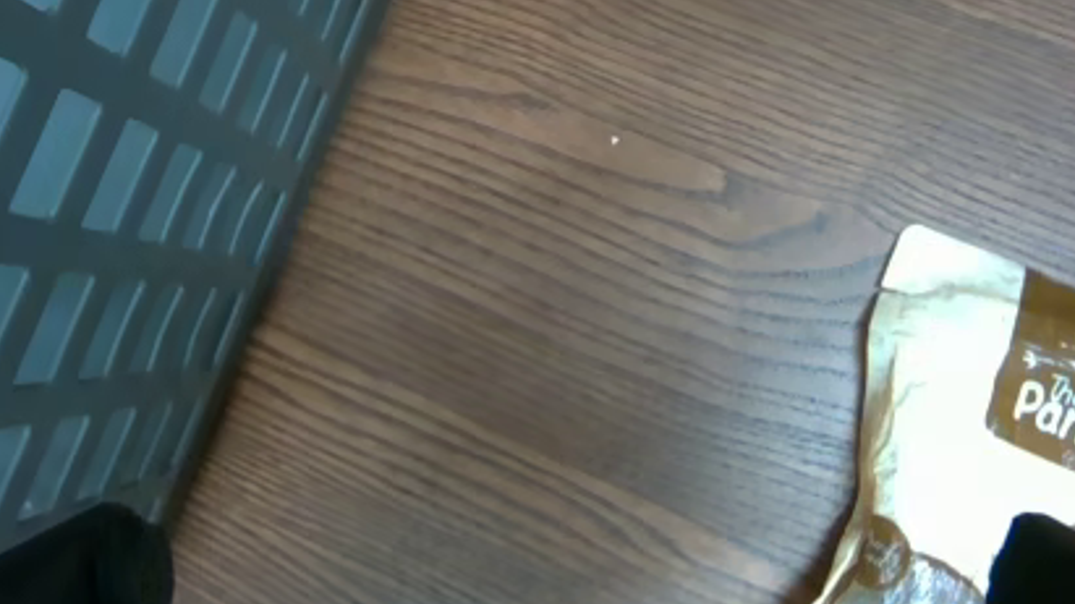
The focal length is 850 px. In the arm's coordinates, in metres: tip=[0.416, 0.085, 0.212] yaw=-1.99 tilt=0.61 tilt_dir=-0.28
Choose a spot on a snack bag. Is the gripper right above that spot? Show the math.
Snack bag: at (1073, 409)
Spot straight below the gripper: (614, 437)
Offset right in the picture ≈ 0.150 m
Offset up in the picture ≈ 0.012 m
Picture right, in the arm's axes = (cos(yaw), sin(yaw)) = (cos(-1.99), sin(-1.99)) = (-0.407, -0.913)
Picture up, in the arm's axes = (-sin(yaw), cos(yaw)) = (0.913, -0.407)
Move = offset right × picture right + offset up × picture up = 0.150 × (-0.407, -0.913) + 0.012 × (0.913, -0.407) = (-0.050, -0.142) m
New position = tip + move = (0.416, 0.085) + (-0.050, -0.142) = (0.366, -0.057) m
Length of the move = √((-0.050)² + (-0.142)²) = 0.151 m
Lined up (within 0.02 m)? 0.151 ≥ 0.02, so no
